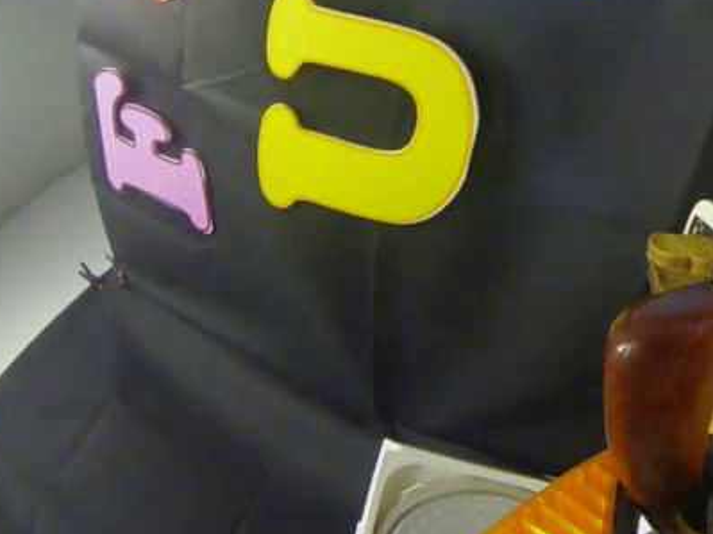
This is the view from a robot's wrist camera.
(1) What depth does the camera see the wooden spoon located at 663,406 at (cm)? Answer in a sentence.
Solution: From where the picture was taken, the wooden spoon located at 663,406 is about 8.7 centimetres away.
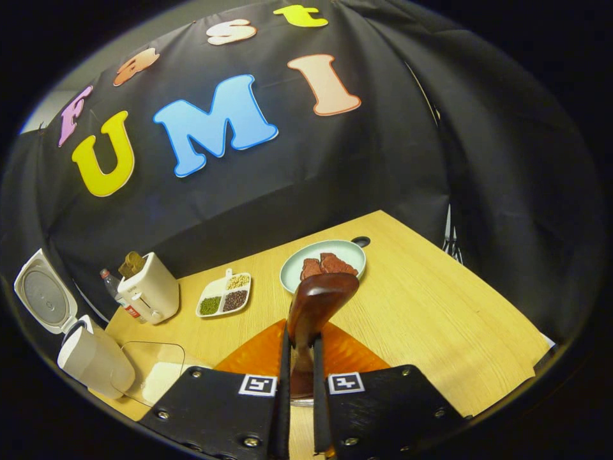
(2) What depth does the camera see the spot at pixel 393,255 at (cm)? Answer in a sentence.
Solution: From where the picture was taken, the spot at pixel 393,255 is about 43.5 centimetres away.
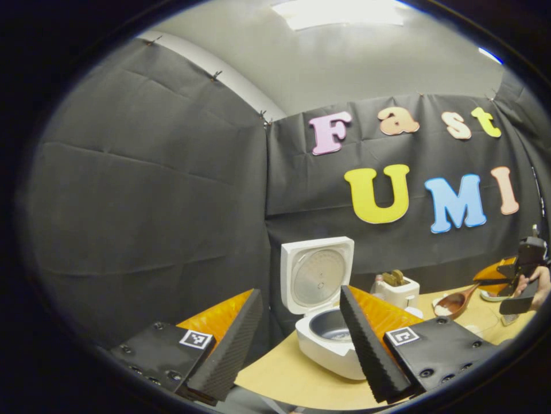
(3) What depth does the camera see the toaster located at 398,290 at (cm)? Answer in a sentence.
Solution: From where the picture was taken, the toaster located at 398,290 is about 51.9 centimetres away.
